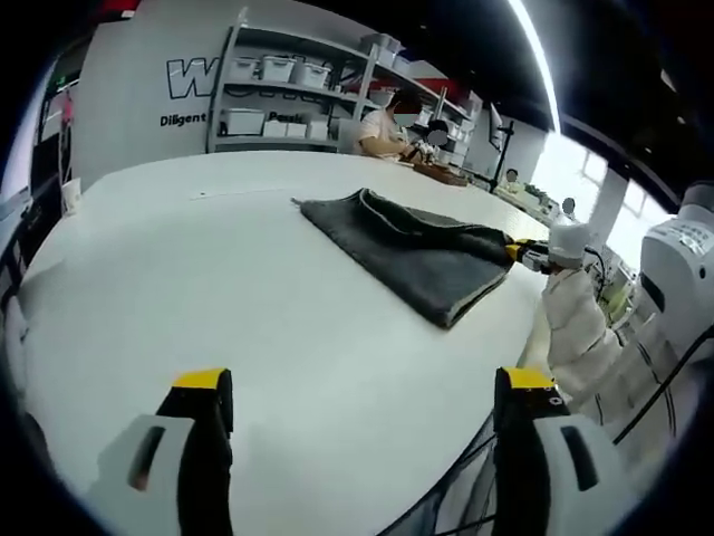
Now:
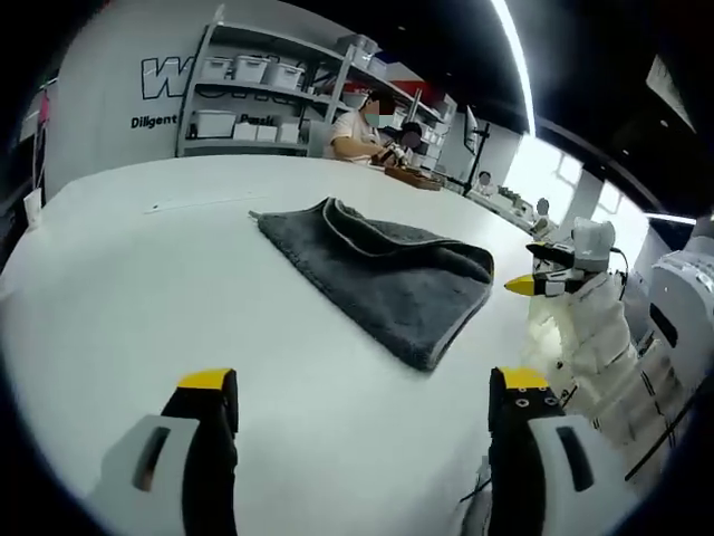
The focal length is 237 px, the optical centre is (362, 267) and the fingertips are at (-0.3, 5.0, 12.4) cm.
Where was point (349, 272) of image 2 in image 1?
[382, 250]
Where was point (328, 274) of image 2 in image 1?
[364, 250]
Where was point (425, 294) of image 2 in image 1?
[449, 268]
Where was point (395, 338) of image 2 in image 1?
[420, 300]
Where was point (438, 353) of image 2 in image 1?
[456, 312]
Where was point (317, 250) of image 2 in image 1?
[354, 231]
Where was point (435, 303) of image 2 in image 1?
[457, 276]
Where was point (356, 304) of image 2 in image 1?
[388, 274]
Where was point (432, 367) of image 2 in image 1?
[450, 325]
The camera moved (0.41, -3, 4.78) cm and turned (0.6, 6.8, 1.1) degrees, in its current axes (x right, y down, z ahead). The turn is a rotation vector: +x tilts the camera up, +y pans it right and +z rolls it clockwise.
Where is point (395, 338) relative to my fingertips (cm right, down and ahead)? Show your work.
Same point in image 1: (420, 300)
Lens distortion: small
With the camera's turn undone = (420, 300) rotated by (-0.6, -6.8, -1.1) degrees = (392, 301)
Disparity in y = 301 − 338 = -37 px
Pixels from centre = 301 − 267 = 34 px
Depth = (focal length × move down − pixels from centre × move ahead) / disparity = (237 × (-3) − 34 × 4.78) / (-37) = (-711 − 162.52) / (-37) = -873.52 / (-37) = 23.6 cm
Right of the camera ≈ 3.5 cm
Down from the camera ≈ 7.4 cm
From the fingertips = (right, down, depth) − fingertips = (3.5, 7.4, 23.6) − (-0.3, 5.0, 12.4) = (3.8, 2.4, 11.2) cm
If I closed now, would that point be between the fingertips? no
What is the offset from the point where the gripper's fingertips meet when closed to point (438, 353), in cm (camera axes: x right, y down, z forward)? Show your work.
Same point in image 1: (456, 312)
Lens distortion: too large to triangulate
Depth by eye ≈ 21.3 cm
Right of the camera ≈ 7.6 cm
Down from the camera ≈ 8.5 cm
From the fingertips = (right, down, depth) − fingertips = (7.6, 8.5, 21.3) − (-0.3, 5.0, 12.4) = (7.9, 3.5, 8.9) cm
If I closed now, would that point be between the fingertips? no
